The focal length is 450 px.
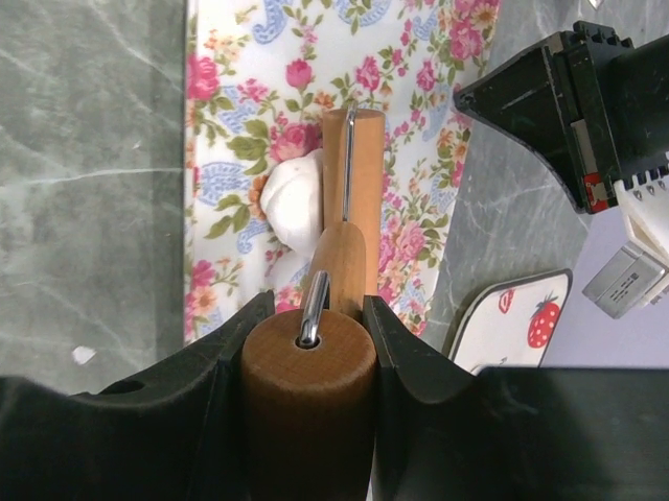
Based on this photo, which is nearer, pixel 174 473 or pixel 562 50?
pixel 174 473

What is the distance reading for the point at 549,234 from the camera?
1.760 ft

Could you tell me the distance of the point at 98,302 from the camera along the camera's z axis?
0.692 feet

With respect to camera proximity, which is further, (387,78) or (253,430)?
(387,78)

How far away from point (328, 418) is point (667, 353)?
64.8 cm

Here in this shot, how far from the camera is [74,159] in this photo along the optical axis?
18.3cm

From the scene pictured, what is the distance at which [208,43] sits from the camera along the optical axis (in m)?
0.199

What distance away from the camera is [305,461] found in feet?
0.313

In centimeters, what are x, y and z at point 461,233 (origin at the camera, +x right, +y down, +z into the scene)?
(11.3, -1.5, 40.3)

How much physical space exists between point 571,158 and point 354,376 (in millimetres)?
223

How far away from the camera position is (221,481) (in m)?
0.085

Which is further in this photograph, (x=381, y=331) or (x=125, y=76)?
(x=125, y=76)

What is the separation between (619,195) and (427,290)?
6.76 inches

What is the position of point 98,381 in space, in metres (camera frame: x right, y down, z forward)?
(-0.118, 0.065, 0.225)

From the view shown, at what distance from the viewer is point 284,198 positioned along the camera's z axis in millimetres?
232

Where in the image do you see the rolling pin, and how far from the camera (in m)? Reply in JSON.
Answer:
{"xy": [351, 177], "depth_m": 0.228}

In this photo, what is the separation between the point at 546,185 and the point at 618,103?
26.8cm

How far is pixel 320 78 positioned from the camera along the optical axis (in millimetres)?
242
